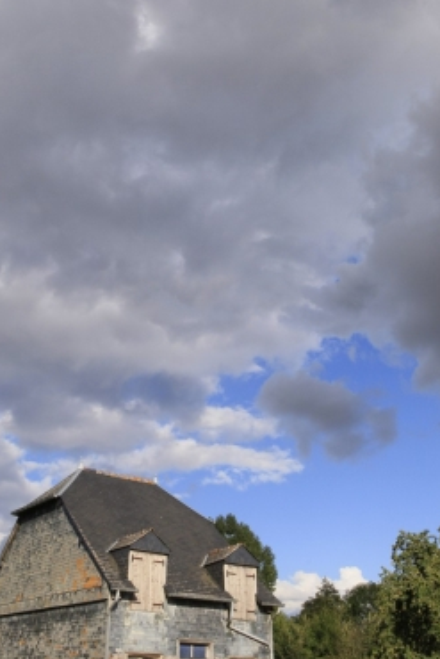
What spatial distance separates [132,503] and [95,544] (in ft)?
13.0

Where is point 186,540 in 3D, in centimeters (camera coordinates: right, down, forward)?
(-118, 752, 2712)

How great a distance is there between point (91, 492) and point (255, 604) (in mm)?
6941

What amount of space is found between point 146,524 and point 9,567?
19.6 ft

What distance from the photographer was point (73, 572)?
959 inches

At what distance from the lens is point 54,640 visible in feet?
79.6

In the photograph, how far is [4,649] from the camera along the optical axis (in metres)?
27.1

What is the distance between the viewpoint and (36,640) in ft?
82.9

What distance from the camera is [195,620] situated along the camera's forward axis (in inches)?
944

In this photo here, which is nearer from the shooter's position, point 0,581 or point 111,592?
point 111,592

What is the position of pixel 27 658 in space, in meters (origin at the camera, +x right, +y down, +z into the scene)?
(-6.28, 10.82, 25.44)

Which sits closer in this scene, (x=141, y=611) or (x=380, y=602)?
(x=141, y=611)

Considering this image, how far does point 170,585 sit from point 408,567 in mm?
10612

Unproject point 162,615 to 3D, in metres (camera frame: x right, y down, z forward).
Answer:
(-1.71, 8.67, 23.27)

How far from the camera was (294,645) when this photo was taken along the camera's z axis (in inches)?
1644

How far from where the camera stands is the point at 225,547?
88.2ft

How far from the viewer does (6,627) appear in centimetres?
2749

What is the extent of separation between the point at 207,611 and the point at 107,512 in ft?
16.1

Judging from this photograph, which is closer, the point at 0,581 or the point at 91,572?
the point at 91,572

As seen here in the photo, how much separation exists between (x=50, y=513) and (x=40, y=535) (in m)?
0.94

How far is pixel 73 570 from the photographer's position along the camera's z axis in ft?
79.9
